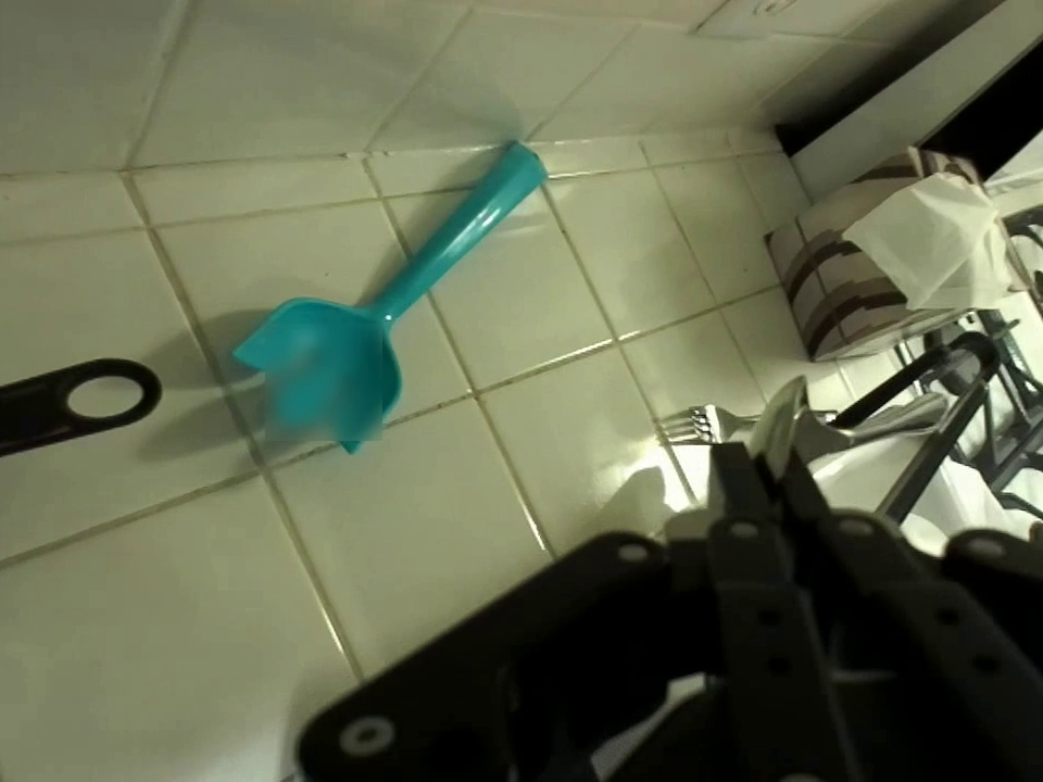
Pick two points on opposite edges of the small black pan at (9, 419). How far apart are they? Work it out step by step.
Real size ≈ 2.1 cm
Edge pixels: (23, 380), (41, 445)
Apparent size = √((41 - 23)² + (445 - 380)²) = 67 px
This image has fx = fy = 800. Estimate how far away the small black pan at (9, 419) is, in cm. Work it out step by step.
Depth = focal length × real size / apparent size = 800 × 2.1 / 67 = 25.1 cm
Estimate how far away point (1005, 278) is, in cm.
55.1
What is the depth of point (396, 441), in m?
0.365
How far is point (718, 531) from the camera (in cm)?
12.7
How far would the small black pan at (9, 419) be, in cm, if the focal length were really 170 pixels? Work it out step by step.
Depth = focal length × real size / apparent size = 170 × 2.1 / 67 = 5.3 cm
